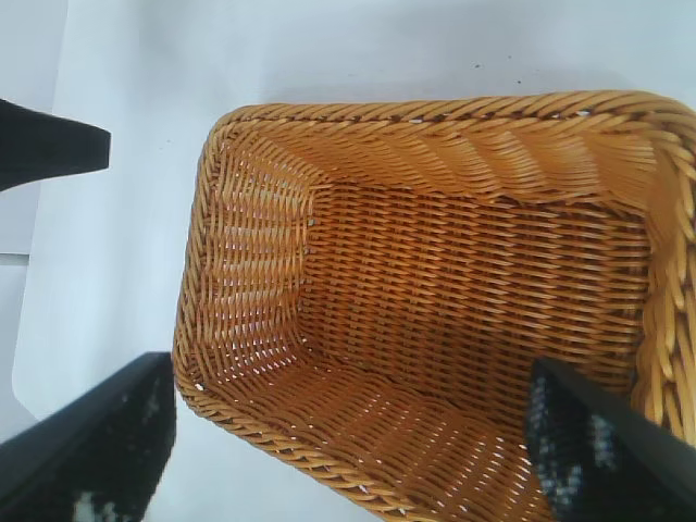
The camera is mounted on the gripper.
What's the depth to pixel (549, 458), in m? 0.110
Need depth of pixel (215, 88) from the camera. I need it in m. 0.480
What's the straight distance from pixel (215, 88) over to pixel (13, 273), in m? 0.378
How far away from the viewer does pixel (13, 273) sit, in m? 0.667
What's the z-distance of pixel (263, 179) from the camera, in m? 0.371
Find the depth of pixel (497, 213). I need it in m. 0.308
Could you estimate how far pixel (344, 214) is from the camera, in m? 0.375
